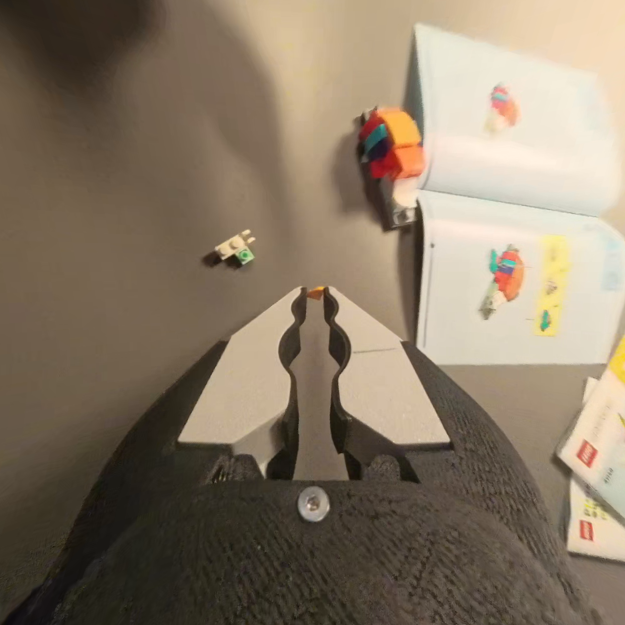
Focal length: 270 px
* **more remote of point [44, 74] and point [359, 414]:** Point [44, 74]
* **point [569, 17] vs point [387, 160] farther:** Point [569, 17]
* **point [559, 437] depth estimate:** 20 centimetres
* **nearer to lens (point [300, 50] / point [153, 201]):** Point [153, 201]
